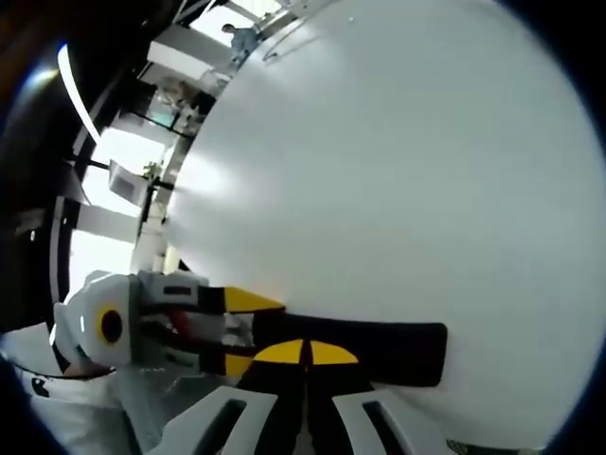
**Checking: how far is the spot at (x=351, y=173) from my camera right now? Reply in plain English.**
The camera's distance to the spot at (x=351, y=173) comes out to 149 mm.

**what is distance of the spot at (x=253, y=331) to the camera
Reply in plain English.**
As far as I can tell, the spot at (x=253, y=331) is 157 mm from the camera.

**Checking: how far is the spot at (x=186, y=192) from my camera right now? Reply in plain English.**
In this image, the depth of the spot at (x=186, y=192) is roughly 495 mm.

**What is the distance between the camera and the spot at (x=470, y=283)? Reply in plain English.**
The z-distance from the camera to the spot at (x=470, y=283) is 82 mm.

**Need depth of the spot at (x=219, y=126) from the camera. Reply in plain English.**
From the viewpoint of this photo, the spot at (x=219, y=126) is 463 mm away.

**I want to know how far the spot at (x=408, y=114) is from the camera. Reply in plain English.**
The camera is separated from the spot at (x=408, y=114) by 123 mm.

